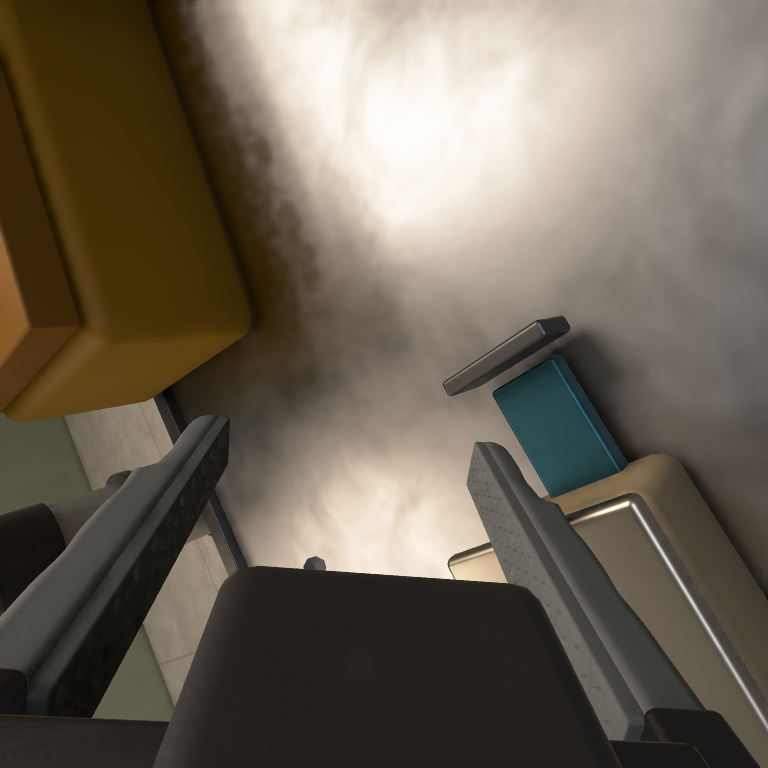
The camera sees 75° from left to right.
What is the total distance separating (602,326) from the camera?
0.216 m

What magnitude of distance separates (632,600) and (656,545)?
1.9 cm

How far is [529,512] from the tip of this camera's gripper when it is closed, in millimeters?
64

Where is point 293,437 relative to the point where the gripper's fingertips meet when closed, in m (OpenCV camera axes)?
(-0.056, 0.016, 0.196)

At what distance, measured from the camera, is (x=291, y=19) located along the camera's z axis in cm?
29.8

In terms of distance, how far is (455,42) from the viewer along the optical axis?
236 millimetres

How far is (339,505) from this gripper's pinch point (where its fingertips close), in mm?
188

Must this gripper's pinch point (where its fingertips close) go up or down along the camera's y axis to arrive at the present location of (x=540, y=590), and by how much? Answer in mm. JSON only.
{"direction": "down", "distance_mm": 21}

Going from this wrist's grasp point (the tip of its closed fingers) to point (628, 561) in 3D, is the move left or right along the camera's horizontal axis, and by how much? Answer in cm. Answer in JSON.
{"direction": "right", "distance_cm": 8.0}

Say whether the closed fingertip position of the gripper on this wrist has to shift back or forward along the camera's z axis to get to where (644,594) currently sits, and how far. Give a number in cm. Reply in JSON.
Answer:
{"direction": "back", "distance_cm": 2.9}

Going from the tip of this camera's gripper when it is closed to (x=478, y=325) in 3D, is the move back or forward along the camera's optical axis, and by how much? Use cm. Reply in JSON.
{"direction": "forward", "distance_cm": 8.7}

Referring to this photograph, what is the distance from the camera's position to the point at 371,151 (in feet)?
0.910

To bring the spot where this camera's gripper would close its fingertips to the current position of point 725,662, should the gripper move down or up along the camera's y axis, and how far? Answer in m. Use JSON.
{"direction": "down", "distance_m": 0.049}

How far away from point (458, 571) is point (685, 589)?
0.236 feet

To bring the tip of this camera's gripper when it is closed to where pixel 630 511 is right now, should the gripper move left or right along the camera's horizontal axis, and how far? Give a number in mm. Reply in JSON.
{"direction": "right", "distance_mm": 79}

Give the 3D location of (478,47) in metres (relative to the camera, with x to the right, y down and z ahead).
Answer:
(0.044, -0.156, 0.230)

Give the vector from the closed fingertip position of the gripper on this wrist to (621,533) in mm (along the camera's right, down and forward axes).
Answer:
(78, 19, -27)

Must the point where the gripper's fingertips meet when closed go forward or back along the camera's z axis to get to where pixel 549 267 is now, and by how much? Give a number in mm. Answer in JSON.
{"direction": "forward", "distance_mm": 59}

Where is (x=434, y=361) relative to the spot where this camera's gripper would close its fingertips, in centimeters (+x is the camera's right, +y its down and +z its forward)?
(3.9, -3.5, 10.7)

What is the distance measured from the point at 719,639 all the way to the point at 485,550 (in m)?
0.067
